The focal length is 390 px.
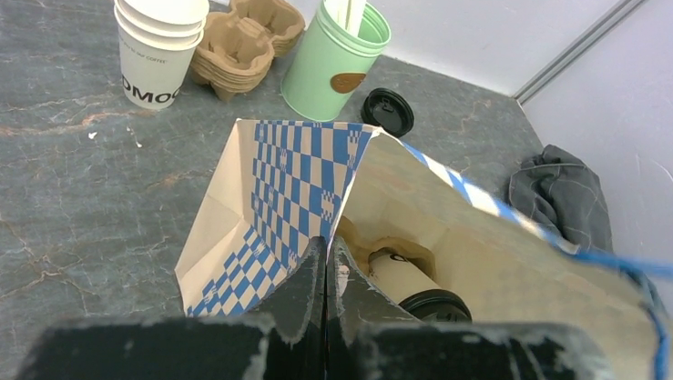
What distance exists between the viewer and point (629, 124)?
2.723ft

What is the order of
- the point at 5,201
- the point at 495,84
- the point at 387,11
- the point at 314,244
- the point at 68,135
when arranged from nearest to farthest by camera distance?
the point at 314,244 < the point at 5,201 < the point at 68,135 < the point at 387,11 < the point at 495,84

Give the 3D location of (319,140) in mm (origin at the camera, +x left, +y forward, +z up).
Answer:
(7, 157, 20)

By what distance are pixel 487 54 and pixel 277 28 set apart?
0.536 meters

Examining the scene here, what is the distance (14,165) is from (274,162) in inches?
13.06

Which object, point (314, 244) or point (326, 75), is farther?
point (326, 75)

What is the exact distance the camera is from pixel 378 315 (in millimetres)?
79

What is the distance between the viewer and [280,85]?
620 millimetres

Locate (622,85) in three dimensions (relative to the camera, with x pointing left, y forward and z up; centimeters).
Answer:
(-61.5, 84.9, 22.4)

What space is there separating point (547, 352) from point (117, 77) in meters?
0.563

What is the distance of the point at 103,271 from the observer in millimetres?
364

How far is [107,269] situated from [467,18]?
2.610 ft

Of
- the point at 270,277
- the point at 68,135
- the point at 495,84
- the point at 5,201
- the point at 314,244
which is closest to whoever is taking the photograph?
the point at 314,244

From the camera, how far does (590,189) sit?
0.735 meters

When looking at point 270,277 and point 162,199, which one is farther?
point 162,199

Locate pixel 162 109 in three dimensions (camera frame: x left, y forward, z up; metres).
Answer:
(0.220, 0.494, 0.102)

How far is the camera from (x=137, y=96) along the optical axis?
1.534 feet

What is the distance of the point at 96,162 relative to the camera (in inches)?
16.46

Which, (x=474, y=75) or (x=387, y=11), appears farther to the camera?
(x=474, y=75)

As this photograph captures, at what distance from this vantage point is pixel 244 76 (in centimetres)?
49.3

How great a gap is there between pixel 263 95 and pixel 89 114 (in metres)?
0.233

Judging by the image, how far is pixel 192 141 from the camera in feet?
1.605

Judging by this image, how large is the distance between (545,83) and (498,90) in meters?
0.110
